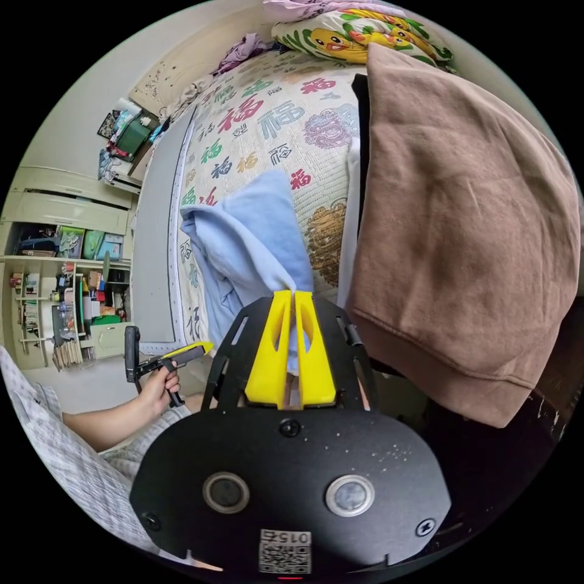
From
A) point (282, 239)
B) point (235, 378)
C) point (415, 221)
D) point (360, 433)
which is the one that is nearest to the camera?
point (360, 433)

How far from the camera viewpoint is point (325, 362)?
7.1 centimetres

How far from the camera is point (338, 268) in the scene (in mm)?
279

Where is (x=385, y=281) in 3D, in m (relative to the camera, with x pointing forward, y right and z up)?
(0.136, 0.079, 0.013)

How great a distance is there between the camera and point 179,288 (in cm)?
46.2

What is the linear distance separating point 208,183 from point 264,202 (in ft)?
1.104

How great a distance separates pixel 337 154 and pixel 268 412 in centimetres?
39.9

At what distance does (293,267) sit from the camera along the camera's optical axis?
25.1 centimetres

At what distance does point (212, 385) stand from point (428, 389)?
201 millimetres

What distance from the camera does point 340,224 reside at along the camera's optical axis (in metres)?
0.276

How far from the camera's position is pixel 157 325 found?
51.6 centimetres

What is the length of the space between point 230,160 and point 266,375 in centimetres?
54.7

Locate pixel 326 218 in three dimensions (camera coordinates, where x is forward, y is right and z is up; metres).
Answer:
(0.283, 0.057, 0.139)

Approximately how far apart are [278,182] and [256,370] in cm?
27.2

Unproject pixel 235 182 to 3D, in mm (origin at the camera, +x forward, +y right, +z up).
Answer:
(366, -151, 288)

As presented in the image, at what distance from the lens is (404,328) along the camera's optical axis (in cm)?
13.0

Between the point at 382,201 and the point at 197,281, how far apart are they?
0.455m

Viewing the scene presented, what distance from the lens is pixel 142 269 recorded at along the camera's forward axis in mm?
588

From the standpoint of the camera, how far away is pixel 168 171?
1.788 ft

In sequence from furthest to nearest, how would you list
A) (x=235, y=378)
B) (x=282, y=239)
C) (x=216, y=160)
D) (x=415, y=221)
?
(x=216, y=160)
(x=282, y=239)
(x=415, y=221)
(x=235, y=378)

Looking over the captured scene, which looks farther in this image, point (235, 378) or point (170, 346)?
point (170, 346)

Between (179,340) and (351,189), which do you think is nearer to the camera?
(351,189)

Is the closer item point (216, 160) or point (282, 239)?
point (282, 239)
